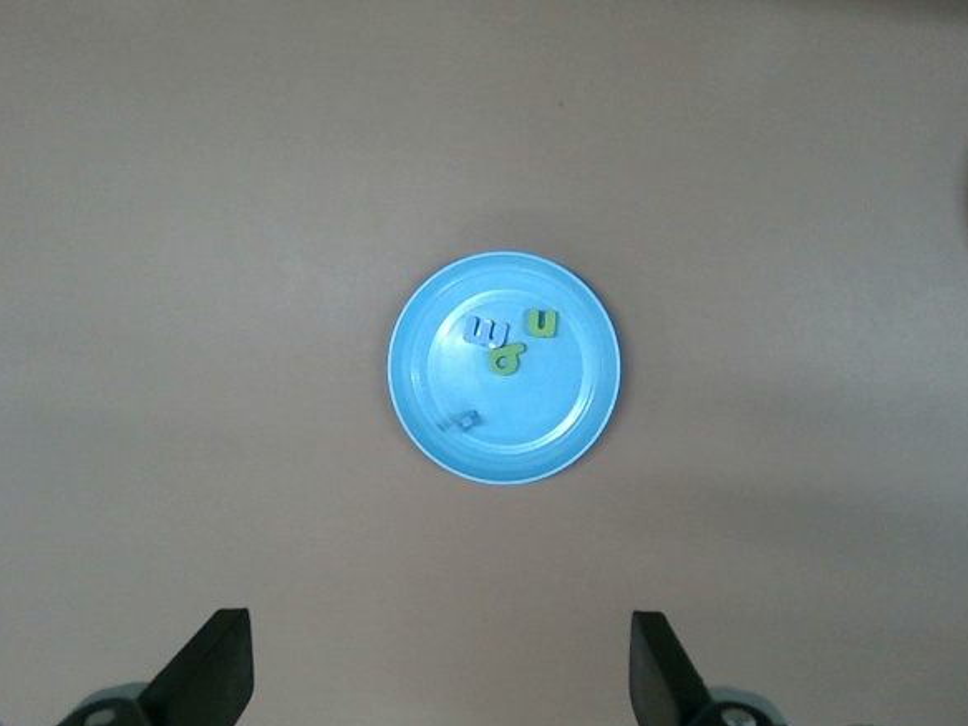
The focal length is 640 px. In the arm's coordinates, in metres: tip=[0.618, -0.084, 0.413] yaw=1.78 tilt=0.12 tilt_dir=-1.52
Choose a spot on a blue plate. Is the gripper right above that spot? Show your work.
Blue plate: pixel (559, 400)
Going straight down, the gripper lands at: (524, 442)
Error right in the picture ≈ 0.030 m
Error up in the picture ≈ 0.037 m
Picture right, in the arm's axes = (cos(yaw), sin(yaw)) = (cos(1.78), sin(1.78)) = (-0.208, 0.978)
Picture up, in the arm's axes = (-sin(yaw), cos(yaw)) = (-0.978, -0.208)
Move = error right × picture right + error up × picture up = 0.030 × (-0.208, 0.978) + 0.037 × (-0.978, -0.208) = (-0.042, 0.022) m
Goal = tip + move = (0.618, -0.084) + (-0.042, 0.022) = (0.576, -0.062) m
Distance to move = √((-0.042)² + 0.022²) = 0.047 m
Lined up (within 0.02 m)? 0.047 ≥ 0.02, so no
